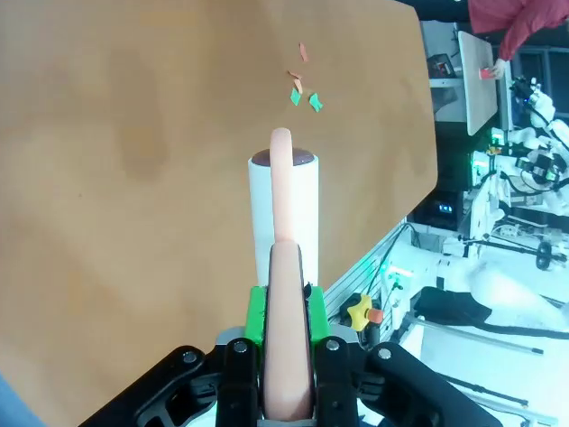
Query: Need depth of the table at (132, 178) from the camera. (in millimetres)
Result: 338 mm
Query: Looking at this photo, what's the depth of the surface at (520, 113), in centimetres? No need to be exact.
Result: 327 cm
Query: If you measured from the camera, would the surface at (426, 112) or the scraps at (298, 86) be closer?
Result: the scraps at (298, 86)
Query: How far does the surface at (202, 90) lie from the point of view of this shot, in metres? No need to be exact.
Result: 0.39 m
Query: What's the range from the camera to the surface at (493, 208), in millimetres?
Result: 2317 mm
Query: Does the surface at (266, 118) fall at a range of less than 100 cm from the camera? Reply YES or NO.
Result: YES
